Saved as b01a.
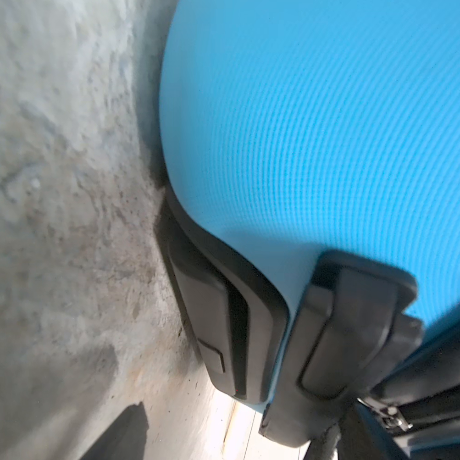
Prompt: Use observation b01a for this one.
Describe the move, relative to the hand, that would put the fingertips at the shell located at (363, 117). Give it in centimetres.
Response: right by 2.3, up by 8.1 and back by 0.3

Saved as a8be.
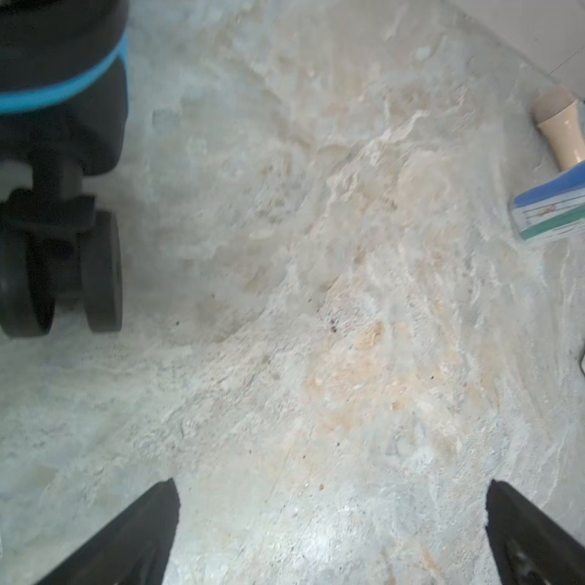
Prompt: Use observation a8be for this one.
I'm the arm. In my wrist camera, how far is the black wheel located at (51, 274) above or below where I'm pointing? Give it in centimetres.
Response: up by 3.7

